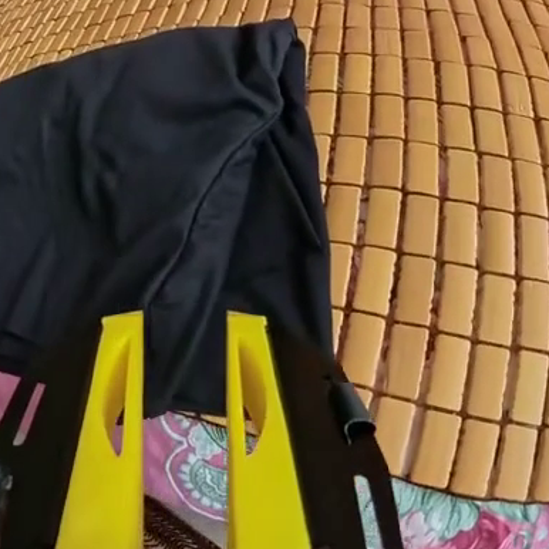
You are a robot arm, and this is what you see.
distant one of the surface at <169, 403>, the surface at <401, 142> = the surface at <401, 142>
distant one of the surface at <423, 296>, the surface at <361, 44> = the surface at <361, 44>
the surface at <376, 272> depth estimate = 21.7 cm
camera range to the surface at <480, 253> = 21.1 cm
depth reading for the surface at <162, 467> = 21.3 cm
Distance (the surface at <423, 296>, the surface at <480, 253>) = 4.2 cm
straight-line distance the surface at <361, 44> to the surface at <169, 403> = 28.2 cm
